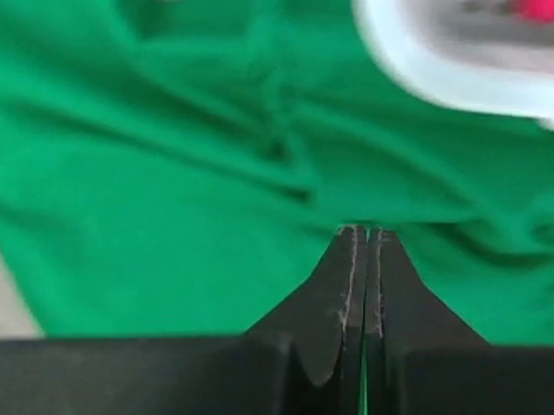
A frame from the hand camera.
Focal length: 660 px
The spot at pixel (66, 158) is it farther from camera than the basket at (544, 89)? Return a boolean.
true
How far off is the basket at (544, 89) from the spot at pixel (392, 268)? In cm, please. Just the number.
10.5
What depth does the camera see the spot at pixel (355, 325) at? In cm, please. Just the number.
8.9
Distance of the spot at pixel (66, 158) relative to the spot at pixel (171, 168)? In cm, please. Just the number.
4.7
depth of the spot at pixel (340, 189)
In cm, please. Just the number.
28.9
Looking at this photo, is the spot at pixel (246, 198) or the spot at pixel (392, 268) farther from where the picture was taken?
spot at pixel (246, 198)
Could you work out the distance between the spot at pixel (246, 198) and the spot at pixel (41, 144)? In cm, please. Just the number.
9.3
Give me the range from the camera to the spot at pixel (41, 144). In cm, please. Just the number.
30.6
